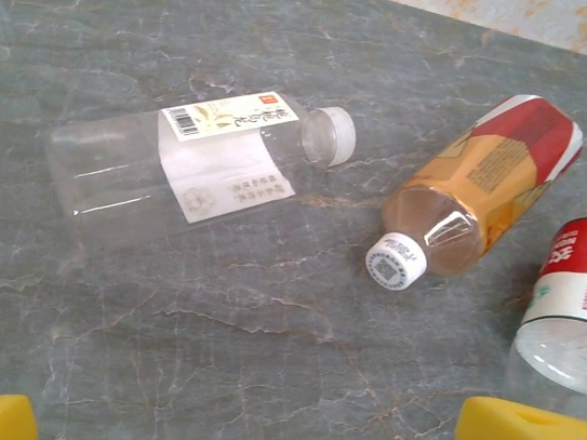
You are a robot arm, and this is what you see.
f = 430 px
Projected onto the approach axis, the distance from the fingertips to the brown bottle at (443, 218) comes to 16 cm.
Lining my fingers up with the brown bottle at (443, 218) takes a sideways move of 11 cm to the right.
